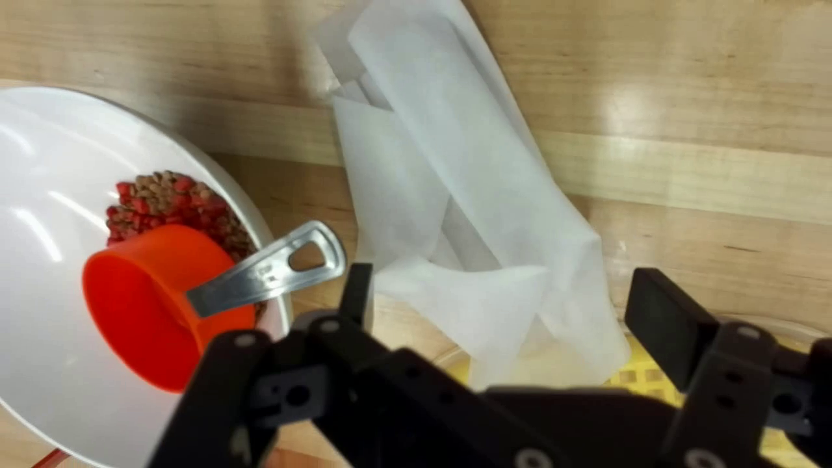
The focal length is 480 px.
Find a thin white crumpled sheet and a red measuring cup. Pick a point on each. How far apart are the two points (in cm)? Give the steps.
Thin white crumpled sheet: pixel (480, 163), depth ≈ 20.6 cm
Red measuring cup: pixel (149, 305), depth ≈ 24.1 cm
Difference in the image plane ≈ 17.5 cm
Depth difference = 24.1 - 20.6 = 3.5 cm
Straight-line distance = √(difference in the image plane² + depth difference²) = √(17.5² + 3.5²) = 17.8 cm
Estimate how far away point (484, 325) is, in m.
0.23
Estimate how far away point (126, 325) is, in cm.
23.3
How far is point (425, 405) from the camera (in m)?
0.08
